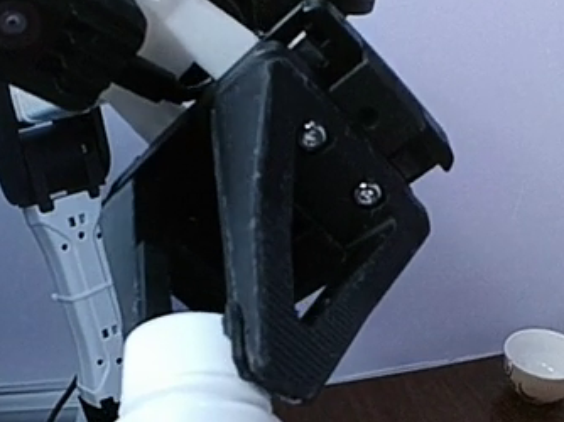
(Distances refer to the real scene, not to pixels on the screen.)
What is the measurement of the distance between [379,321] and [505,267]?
0.703 feet

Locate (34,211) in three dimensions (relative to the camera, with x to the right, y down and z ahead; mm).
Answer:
(-207, -1, 451)

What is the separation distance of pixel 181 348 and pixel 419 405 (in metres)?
0.676

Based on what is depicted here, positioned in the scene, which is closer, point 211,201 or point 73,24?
point 73,24

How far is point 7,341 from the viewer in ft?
2.303

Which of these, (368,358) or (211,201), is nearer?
(211,201)

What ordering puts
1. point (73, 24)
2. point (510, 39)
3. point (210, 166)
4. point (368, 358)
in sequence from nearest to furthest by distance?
1. point (73, 24)
2. point (210, 166)
3. point (510, 39)
4. point (368, 358)

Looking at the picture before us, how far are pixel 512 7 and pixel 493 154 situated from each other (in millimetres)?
202

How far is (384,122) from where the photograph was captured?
0.153m

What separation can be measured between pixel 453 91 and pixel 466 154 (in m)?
0.087

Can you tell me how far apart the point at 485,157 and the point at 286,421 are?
43.9cm

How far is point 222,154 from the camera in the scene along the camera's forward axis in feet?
0.419

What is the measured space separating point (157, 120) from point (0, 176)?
33.5cm

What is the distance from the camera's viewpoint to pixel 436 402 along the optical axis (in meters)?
0.708

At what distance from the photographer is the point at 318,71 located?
0.488ft

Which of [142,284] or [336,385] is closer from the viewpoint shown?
[142,284]

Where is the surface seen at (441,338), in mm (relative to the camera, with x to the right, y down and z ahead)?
(245, 187, 834)

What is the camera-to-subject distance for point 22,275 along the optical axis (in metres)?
0.682

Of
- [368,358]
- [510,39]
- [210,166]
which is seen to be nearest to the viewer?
[210,166]

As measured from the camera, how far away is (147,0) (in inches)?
5.82

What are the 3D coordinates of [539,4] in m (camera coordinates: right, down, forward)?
(0.359, -0.284, 0.705)

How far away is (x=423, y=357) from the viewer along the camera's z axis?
2.763ft

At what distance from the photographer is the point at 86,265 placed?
0.474 metres
